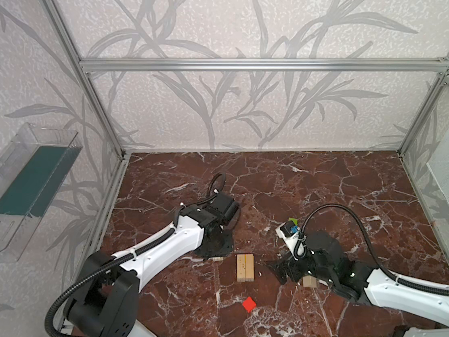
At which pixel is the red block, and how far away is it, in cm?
(249, 304), 84.9 cm
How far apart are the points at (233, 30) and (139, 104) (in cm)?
44.7
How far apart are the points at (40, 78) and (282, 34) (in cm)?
70.6
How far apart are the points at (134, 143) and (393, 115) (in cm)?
105.4
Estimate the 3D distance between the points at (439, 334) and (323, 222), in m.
0.496
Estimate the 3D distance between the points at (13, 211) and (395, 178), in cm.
119.8
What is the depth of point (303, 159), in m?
1.225
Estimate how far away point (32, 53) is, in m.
0.790
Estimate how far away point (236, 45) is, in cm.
94.0
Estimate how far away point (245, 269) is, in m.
0.888
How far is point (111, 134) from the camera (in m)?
1.174
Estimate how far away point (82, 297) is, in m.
0.452
